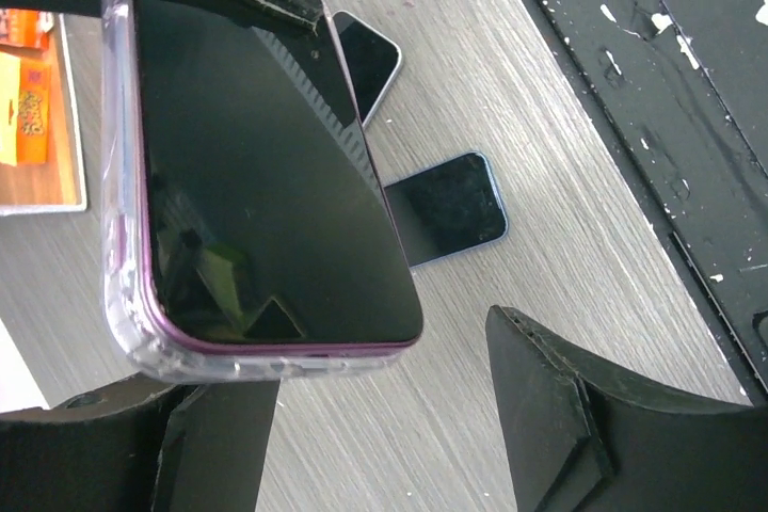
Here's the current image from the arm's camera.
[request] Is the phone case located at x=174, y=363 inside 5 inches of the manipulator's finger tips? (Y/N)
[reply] Y
